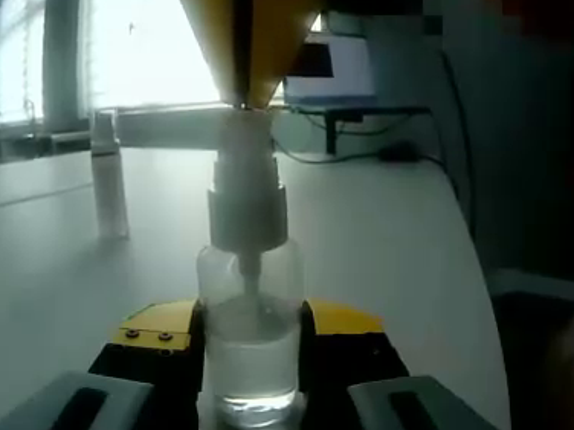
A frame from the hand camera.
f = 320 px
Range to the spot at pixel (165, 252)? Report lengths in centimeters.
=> 25.1 centimetres
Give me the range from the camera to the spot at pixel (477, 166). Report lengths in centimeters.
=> 97.5 centimetres
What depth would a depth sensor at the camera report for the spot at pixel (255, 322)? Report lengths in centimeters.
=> 9.1 centimetres
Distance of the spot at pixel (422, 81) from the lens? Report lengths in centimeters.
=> 95.1 centimetres
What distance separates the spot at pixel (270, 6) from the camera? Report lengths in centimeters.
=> 7.0 centimetres
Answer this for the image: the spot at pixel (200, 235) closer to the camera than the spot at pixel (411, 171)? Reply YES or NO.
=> YES
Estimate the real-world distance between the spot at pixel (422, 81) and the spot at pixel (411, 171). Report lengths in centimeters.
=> 57.6 centimetres
